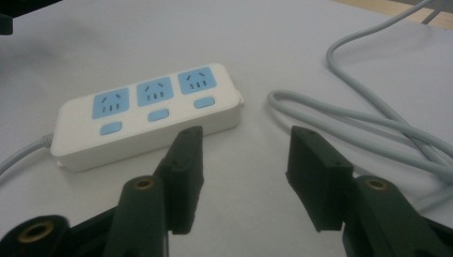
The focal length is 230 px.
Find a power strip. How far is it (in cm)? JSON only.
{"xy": [125, 121], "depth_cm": 20.1}
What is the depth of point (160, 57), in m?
0.312
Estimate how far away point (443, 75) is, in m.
0.247
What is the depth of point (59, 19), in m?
0.412
